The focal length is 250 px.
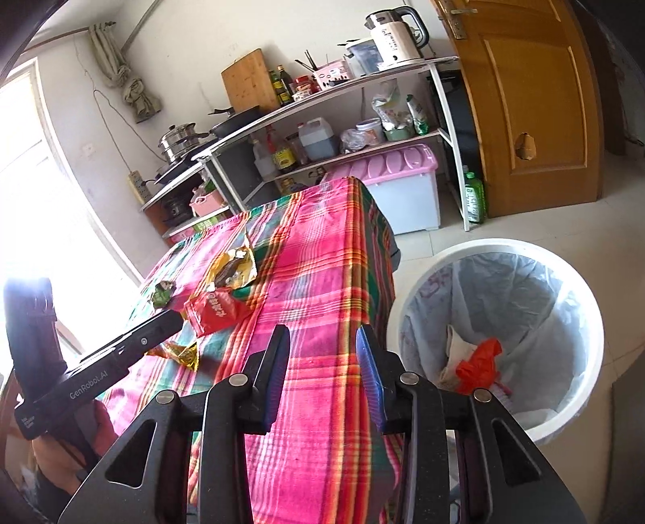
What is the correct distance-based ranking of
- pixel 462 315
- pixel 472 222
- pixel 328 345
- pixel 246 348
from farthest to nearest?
pixel 472 222 > pixel 462 315 > pixel 246 348 > pixel 328 345

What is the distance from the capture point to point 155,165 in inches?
53.07

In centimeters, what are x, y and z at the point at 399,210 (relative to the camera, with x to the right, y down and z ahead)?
(33.8, -26.3, 101.0)

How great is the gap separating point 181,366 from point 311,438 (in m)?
0.198

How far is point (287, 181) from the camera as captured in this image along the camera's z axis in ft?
4.489

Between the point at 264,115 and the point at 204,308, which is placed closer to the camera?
the point at 204,308

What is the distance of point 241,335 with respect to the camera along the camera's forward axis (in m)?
0.254

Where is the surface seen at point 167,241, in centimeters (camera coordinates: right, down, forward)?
(-103.7, -20.3, 144.0)

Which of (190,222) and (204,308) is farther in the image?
(190,222)

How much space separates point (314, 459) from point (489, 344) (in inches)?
9.86

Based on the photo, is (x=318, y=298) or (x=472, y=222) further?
(x=472, y=222)

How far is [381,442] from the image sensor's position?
13.9 centimetres

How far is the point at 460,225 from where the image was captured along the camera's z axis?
990 mm

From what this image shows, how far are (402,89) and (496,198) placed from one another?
0.683 m

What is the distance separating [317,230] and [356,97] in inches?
43.32

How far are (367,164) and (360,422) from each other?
3.745 ft

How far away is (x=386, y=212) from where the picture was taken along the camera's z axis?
40.66 inches

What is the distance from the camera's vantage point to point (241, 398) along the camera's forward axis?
6.8 centimetres

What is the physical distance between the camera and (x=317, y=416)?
0.514ft

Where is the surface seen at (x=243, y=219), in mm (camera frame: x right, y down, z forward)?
(-186, -124, 564)

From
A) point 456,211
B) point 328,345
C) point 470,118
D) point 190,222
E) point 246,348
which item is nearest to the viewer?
point 328,345

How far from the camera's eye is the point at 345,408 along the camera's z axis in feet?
0.504

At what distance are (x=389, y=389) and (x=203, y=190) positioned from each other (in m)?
1.312
